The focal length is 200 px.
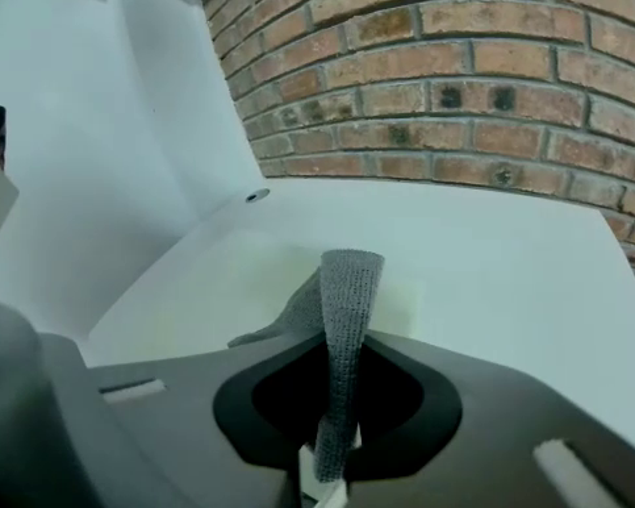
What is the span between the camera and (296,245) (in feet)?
0.990

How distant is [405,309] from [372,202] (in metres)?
0.203

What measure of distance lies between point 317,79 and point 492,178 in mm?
356

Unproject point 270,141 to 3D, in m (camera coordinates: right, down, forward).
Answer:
(-0.129, -0.285, 0.460)

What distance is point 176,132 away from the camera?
14.97 inches

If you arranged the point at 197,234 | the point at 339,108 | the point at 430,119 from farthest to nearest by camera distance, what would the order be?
1. the point at 197,234
2. the point at 339,108
3. the point at 430,119

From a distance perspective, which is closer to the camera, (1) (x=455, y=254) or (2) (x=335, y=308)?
(2) (x=335, y=308)

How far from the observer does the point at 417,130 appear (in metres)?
0.257

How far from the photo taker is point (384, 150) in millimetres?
316

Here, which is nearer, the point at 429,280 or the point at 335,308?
the point at 335,308

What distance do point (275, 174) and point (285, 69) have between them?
0.922ft

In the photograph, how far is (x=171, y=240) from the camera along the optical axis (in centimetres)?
47.2

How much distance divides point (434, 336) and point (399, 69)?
355mm

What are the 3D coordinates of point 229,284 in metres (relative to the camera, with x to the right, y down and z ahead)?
(-0.129, 0.046, 0.283)

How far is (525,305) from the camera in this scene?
0.430ft

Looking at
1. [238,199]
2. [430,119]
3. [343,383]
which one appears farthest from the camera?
[238,199]

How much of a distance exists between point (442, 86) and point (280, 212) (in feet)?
1.164

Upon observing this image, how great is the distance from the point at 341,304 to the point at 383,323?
0.113 meters

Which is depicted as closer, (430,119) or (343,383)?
(343,383)

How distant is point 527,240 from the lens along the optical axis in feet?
0.555

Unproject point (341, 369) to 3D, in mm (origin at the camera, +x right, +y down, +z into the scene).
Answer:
(10, 54, 86)

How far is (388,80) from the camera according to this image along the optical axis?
0.737ft

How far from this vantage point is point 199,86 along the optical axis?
0.363 meters
